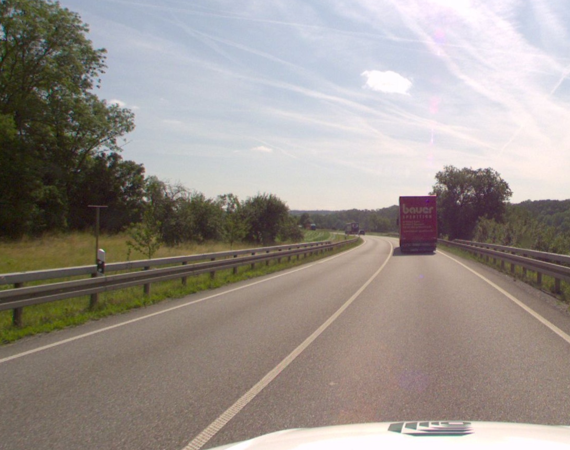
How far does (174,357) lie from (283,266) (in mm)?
16062

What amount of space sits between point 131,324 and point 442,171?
52.8 metres

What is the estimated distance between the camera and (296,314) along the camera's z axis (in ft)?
31.4

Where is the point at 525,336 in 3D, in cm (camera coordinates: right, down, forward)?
(325, 151, 634)

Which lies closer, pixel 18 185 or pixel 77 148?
pixel 18 185

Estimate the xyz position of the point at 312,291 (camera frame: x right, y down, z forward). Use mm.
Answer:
(808, 1658, 13057)

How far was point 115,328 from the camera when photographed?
928cm

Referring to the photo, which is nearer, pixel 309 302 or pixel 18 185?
pixel 309 302

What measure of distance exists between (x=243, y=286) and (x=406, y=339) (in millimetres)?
8919

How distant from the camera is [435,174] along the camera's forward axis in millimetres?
58550

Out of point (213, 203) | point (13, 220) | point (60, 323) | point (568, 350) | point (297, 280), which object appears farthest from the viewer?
point (213, 203)

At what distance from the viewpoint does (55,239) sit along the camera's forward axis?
166ft

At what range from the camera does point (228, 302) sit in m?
11.8

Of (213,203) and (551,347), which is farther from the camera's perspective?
(213,203)

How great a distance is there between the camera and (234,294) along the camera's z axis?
13.4m

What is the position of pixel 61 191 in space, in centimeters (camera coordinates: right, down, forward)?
(-1931, -300, 5427)

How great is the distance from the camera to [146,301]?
12.7m

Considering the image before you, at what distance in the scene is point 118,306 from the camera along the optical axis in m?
11.7

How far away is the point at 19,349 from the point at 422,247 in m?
28.1

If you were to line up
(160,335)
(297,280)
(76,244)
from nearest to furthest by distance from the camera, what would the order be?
1. (160,335)
2. (297,280)
3. (76,244)

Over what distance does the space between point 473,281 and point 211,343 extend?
28.5 ft

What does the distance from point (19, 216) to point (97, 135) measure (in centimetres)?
953

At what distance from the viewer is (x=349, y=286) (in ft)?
45.2
